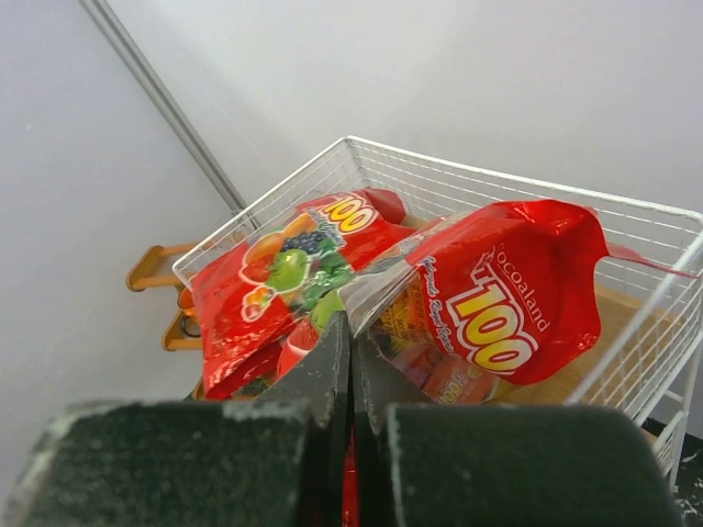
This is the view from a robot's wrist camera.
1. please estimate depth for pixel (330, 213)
The depth is 32.0 cm.
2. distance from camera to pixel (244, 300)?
Roughly 29.6 cm.
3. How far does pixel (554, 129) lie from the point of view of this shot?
Approximately 35.9 cm.
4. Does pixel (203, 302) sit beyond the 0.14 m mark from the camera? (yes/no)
Yes
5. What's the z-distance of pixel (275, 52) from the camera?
52.7 cm, roughly.
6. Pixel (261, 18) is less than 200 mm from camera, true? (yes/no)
No
